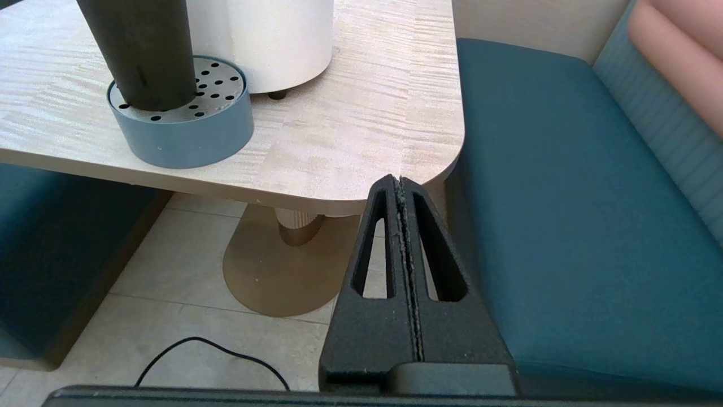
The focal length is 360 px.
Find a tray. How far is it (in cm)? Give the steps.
Position in the image: (186, 136)
Endpoints: (124, 135), (249, 94)
Size in the image = sqrt((249 - 124)^2 + (135 - 94)^2) = 132 px
Real size: about 11.4 cm
Depth = focal length * real size / size in the image = 360 * 11.4 / 132 = 31.1 cm
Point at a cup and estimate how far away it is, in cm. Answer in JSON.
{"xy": [142, 50], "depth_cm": 27.2}
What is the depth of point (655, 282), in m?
0.669
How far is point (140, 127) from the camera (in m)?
0.302
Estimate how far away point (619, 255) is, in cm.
70.3
